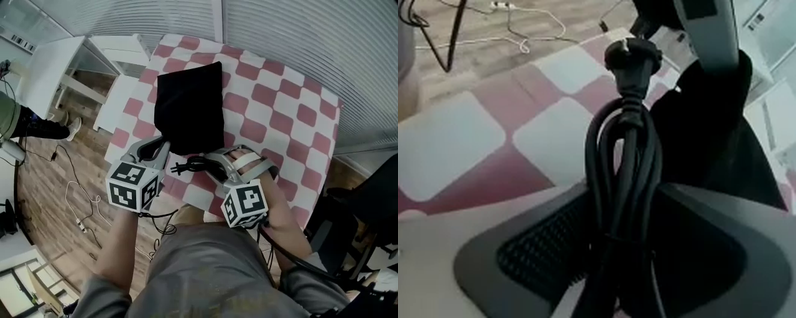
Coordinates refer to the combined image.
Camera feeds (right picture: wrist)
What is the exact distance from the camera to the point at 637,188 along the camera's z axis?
111mm

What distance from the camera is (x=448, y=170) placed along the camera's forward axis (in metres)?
0.165

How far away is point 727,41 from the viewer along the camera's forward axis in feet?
0.369

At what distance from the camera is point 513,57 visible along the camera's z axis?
1.222 meters

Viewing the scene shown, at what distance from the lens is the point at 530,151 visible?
0.204 meters

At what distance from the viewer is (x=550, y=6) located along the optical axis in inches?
64.42

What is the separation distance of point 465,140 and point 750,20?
122.22 inches

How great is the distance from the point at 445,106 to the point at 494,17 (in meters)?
1.534

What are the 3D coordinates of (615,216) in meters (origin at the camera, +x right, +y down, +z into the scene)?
(0.008, 0.027, 0.111)

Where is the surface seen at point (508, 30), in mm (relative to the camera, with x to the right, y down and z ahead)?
(-609, -789, 1299)

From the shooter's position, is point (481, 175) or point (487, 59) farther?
point (487, 59)

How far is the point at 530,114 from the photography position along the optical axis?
22.0cm

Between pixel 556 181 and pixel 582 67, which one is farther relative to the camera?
pixel 582 67

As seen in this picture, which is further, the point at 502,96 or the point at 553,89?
the point at 553,89

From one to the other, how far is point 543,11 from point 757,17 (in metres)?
2.465

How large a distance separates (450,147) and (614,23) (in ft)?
7.164

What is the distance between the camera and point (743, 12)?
198.4 centimetres
